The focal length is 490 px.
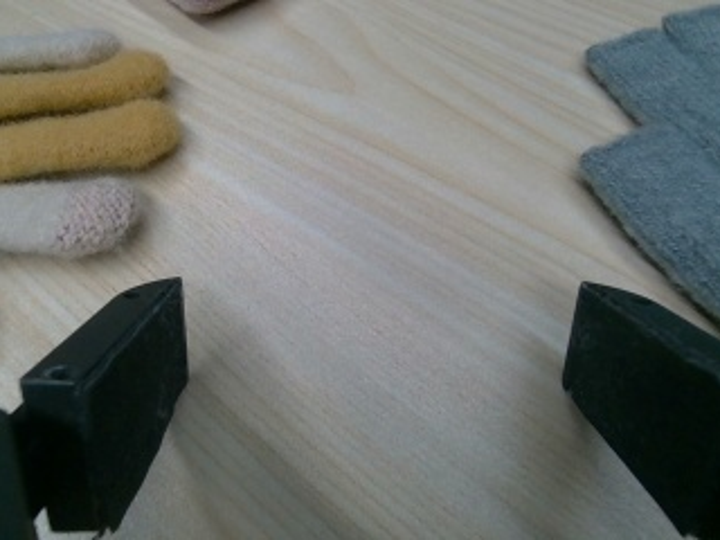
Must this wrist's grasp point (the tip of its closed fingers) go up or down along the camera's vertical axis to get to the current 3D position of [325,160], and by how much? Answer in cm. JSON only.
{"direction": "up", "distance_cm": 3.6}

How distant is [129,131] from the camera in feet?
0.39

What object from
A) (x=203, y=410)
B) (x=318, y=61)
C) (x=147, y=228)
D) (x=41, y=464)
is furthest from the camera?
(x=318, y=61)

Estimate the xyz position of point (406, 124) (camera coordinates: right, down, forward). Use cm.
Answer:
(1.3, -4.1, 13.9)

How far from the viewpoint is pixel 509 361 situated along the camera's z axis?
10.6 cm

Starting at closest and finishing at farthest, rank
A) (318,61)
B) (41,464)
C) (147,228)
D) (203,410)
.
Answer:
(41,464) < (203,410) < (147,228) < (318,61)

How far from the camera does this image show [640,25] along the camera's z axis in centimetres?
16.6

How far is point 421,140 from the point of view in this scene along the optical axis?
136 millimetres

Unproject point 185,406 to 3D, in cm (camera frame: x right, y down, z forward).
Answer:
(-3.6, 2.8, 9.8)

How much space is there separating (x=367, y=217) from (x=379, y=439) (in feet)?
0.17

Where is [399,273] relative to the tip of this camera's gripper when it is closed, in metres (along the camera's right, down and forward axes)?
(0.008, -0.006, 0.003)

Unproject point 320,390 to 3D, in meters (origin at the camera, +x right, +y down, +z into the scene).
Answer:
(-0.008, 0.025, 0.101)

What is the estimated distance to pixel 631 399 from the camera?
74 mm

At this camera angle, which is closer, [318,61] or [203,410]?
[203,410]

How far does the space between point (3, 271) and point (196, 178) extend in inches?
2.00

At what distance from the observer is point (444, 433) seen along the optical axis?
9.8 cm

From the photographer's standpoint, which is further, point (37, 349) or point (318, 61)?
point (318, 61)

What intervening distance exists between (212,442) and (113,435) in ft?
0.11

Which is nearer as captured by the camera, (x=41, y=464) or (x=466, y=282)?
(x=41, y=464)

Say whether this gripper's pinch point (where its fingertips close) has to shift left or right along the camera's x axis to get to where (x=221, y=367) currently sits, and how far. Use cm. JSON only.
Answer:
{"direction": "left", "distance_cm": 3.1}

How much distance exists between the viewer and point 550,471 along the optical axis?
0.10 metres

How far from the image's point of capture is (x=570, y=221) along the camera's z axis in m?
0.12

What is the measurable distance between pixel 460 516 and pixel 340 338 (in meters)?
0.04

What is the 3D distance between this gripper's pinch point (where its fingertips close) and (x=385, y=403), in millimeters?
25

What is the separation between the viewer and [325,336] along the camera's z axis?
10.7cm

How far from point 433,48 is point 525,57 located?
0.094 ft

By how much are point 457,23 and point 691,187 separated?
8.8cm
